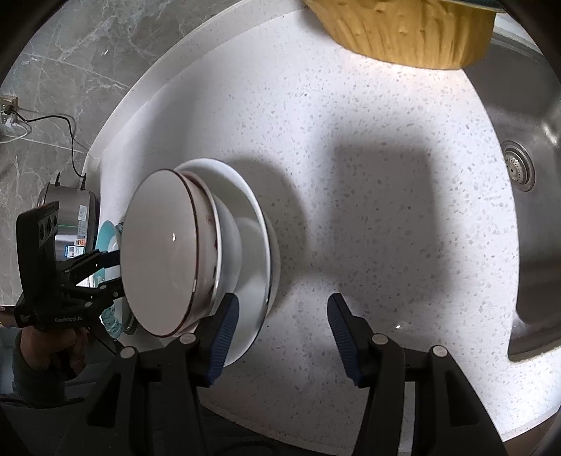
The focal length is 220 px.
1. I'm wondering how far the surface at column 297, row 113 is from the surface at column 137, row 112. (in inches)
19.5 inches.
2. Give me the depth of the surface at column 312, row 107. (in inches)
6.4 inches.
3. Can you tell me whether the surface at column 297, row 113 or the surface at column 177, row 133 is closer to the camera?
The surface at column 297, row 113.
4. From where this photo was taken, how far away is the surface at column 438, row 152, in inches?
4.4 inches.
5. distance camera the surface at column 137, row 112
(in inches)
15.4 inches.
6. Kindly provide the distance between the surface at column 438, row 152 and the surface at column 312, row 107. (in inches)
4.4 inches.
